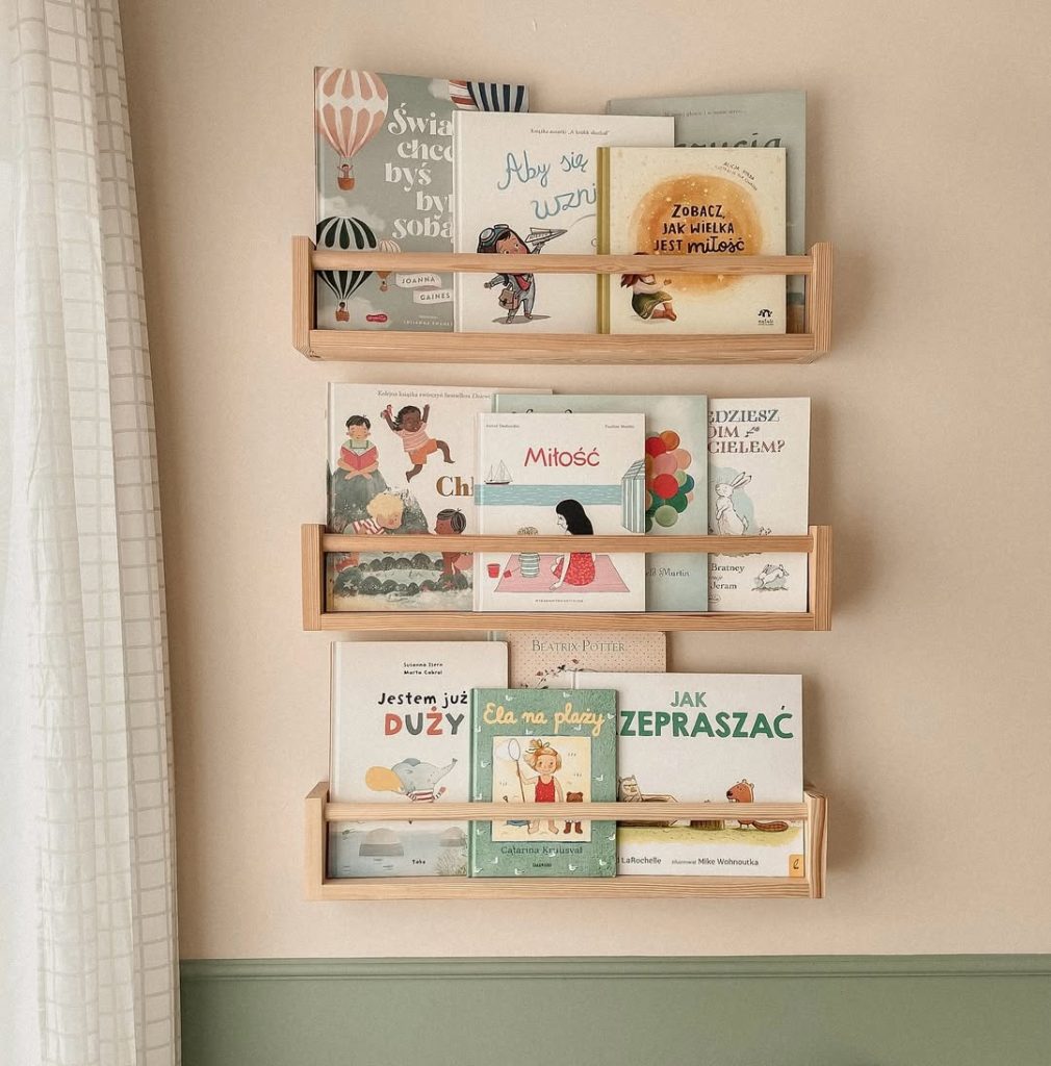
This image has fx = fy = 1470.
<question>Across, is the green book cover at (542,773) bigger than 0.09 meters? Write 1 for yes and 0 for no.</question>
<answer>1</answer>
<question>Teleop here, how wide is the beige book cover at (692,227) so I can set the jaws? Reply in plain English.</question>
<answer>I'd put it at 0.20 meters.</answer>
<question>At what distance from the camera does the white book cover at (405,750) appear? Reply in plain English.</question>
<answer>Close to 1.60 meters.</answer>
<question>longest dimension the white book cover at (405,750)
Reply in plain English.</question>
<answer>About 0.26 meters, I think.</answer>
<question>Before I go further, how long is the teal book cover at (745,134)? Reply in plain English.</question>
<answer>Maybe 0.28 meters.</answer>
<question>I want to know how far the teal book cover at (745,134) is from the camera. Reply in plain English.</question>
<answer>It's roughly 1.61 meters from the lens.</answer>
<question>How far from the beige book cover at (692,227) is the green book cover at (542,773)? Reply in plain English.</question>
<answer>Somewhere around 0.62 meters.</answer>
